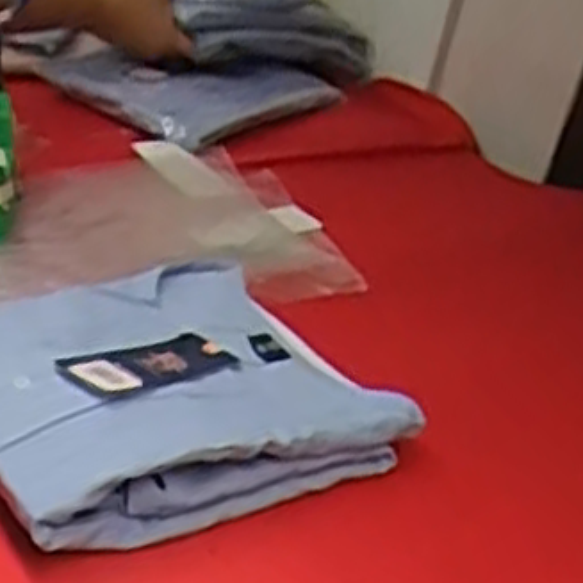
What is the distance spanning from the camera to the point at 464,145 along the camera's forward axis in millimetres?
1320

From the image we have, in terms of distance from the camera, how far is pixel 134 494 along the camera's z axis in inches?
24.91

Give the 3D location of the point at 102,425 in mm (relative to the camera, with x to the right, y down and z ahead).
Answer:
(-105, 74, 654)

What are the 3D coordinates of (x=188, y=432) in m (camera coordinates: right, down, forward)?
(-0.058, 0.079, 0.665)

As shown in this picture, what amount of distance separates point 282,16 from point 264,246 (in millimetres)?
443

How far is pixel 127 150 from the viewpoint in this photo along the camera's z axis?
3.782ft

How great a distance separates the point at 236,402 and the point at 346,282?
24.7 cm

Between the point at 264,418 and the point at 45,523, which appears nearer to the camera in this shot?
the point at 45,523

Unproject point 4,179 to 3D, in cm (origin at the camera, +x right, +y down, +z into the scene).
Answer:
(-22.9, -9.0, 94.8)

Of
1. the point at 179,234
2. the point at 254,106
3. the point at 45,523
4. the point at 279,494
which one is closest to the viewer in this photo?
the point at 45,523

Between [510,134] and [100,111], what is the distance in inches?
17.38

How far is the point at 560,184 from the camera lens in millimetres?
1385

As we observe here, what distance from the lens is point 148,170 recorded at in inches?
43.12

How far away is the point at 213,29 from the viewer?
1.308 m

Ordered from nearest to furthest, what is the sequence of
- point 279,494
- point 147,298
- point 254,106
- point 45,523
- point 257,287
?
point 45,523
point 279,494
point 147,298
point 257,287
point 254,106

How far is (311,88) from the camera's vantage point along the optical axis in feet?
4.496

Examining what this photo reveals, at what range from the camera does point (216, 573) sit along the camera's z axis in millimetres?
628

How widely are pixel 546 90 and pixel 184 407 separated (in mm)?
756

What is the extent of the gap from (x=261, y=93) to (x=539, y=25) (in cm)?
29.7

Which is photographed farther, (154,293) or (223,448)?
(154,293)

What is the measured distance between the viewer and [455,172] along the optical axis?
51.41 inches

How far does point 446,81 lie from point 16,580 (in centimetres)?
88.5

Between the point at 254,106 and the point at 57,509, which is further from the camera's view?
the point at 254,106
